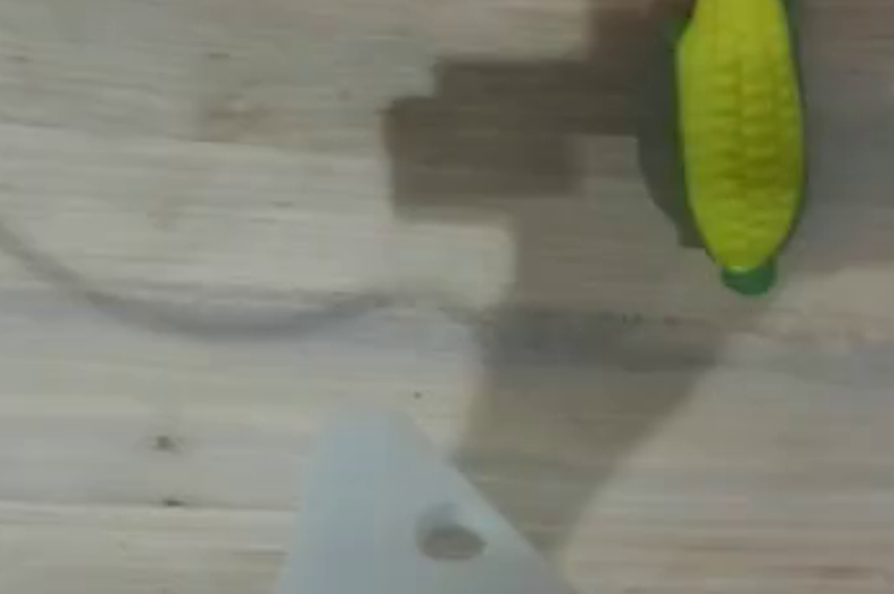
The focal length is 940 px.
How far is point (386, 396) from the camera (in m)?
0.301
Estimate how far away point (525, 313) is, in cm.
29.4
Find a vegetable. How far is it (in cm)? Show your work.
Location: (740, 107)
Edges: (678, 124), (802, 118)
Size in the image = sqrt((802 - 678)**2 + (124 - 118)**2) = 124 px
Real size ~ 3.2 cm
Distance = focal length * real size / size in the image = 940 * 3.2 / 124 = 24.3 cm
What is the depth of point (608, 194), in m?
0.280
